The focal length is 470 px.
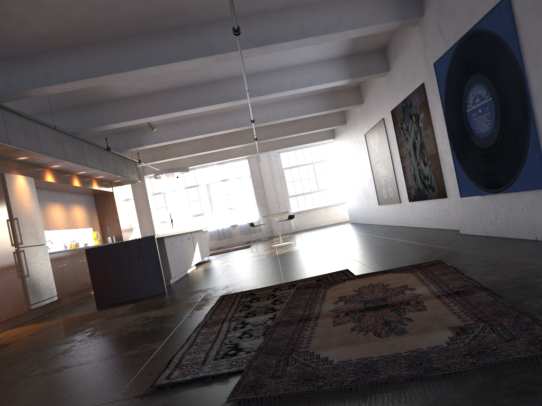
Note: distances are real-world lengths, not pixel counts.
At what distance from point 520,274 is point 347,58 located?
7426mm

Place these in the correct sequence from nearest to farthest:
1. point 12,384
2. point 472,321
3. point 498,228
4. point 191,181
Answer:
point 472,321, point 12,384, point 498,228, point 191,181

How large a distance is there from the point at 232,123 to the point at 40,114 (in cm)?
479

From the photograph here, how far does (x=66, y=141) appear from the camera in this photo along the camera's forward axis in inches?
365

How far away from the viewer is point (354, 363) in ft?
8.03

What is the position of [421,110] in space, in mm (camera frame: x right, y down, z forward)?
(2447, -1923, 8785)

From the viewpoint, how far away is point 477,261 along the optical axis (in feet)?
15.7

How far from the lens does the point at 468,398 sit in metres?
1.87

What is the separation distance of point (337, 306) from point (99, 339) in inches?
99.4

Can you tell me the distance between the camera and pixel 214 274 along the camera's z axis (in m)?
9.15

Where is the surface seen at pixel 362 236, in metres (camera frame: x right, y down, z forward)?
(1.67, 0.55, 10.98)

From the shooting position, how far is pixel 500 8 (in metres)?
5.18

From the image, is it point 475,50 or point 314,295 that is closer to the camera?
point 314,295

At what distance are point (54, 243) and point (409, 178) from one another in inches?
320

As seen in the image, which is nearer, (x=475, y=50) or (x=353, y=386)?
(x=353, y=386)

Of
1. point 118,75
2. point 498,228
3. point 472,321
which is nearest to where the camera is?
point 472,321

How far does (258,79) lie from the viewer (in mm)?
10063

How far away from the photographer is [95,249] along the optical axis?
7.60 meters

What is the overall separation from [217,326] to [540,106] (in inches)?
154

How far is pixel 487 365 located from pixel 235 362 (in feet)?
4.88

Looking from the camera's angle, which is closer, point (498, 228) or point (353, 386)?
point (353, 386)

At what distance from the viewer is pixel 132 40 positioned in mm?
7098

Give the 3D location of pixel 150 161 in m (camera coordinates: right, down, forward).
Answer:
(-4.70, -1.73, 15.69)
